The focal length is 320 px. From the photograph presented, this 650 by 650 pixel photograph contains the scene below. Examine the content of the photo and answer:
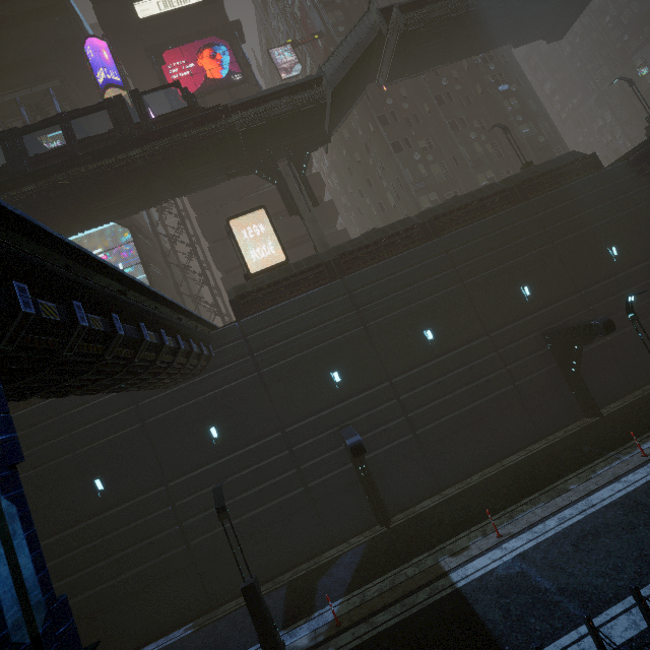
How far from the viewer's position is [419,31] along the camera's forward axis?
22.3 m

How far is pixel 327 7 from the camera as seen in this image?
32.0 m

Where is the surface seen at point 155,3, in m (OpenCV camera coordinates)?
(-16.30, -30.99, 31.33)

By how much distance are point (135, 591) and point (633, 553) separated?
18.9 m

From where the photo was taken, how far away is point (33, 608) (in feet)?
11.7

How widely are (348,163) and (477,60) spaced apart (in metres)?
15.0

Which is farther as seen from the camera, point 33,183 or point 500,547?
point 33,183

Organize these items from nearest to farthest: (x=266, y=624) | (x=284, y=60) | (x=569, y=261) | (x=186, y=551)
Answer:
(x=266, y=624), (x=186, y=551), (x=569, y=261), (x=284, y=60)

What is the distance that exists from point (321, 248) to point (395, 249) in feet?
16.0

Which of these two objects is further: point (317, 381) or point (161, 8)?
point (161, 8)

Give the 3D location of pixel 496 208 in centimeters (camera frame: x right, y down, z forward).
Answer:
(1013, -688, 1923)

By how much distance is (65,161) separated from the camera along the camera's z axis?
58.6ft

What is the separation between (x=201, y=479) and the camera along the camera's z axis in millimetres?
15484

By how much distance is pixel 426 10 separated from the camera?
2142 centimetres

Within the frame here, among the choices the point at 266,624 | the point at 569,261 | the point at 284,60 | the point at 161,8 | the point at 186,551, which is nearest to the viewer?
the point at 266,624

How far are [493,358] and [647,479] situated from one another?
24.3 ft

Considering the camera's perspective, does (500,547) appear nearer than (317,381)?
Yes

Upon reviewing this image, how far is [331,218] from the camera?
3006cm

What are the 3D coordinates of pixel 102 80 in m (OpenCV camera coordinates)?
(-24.33, -26.66, 35.47)

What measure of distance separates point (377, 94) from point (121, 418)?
3372 centimetres

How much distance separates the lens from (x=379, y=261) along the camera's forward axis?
1817cm

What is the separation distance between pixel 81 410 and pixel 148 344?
30.4 ft

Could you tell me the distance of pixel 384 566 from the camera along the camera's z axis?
1265 cm
